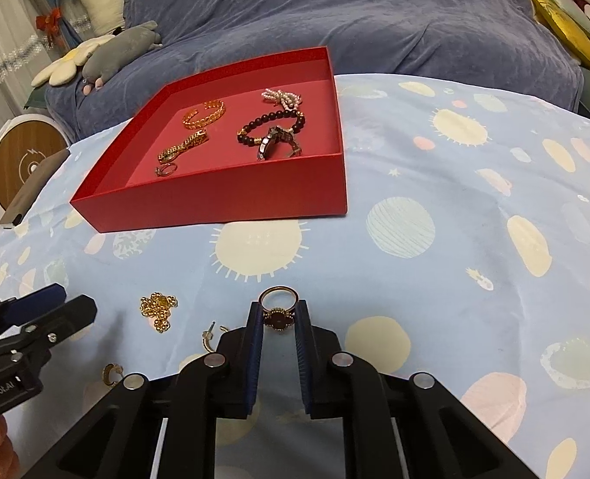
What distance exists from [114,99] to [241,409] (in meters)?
1.137

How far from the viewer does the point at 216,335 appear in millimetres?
142

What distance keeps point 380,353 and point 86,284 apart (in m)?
0.236

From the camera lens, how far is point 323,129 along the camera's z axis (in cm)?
23.4

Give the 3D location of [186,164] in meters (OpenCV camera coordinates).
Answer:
(-0.110, -0.077, 0.250)

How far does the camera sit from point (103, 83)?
2.530 feet

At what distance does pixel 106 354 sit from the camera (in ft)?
0.461

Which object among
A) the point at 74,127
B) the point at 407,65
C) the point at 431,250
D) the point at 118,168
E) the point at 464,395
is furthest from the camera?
the point at 74,127

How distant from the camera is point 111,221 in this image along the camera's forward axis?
0.645 ft

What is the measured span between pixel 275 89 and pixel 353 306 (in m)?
0.296

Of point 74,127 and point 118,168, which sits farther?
point 74,127

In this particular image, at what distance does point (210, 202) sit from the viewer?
0.172m

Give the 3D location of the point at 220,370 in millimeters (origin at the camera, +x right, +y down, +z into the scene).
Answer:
(-21, 39, 70)

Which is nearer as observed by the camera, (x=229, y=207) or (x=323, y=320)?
(x=323, y=320)

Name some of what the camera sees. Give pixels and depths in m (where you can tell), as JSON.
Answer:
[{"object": "dark stone", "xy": [278, 312], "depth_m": 0.138}, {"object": "gold chain", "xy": [158, 307]}, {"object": "red box", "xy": [208, 208], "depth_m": 0.177}]

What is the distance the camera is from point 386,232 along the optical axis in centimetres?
16.3

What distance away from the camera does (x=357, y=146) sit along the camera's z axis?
0.705ft

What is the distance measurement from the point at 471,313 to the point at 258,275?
12.9cm
